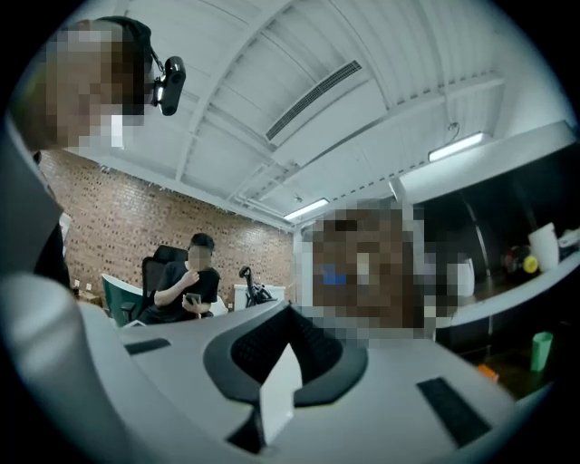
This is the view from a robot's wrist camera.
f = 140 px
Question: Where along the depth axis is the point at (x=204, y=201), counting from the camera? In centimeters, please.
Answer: Looks like 281.6 centimeters.

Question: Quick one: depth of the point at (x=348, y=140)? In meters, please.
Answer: That's 1.776 meters.

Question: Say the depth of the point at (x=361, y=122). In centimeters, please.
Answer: It's about 139.4 centimeters away.

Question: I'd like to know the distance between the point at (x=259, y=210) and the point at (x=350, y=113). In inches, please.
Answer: That's roughly 120.4 inches.

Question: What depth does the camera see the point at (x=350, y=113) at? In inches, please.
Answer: That's 50.6 inches.

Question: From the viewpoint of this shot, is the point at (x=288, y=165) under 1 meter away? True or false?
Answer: False.

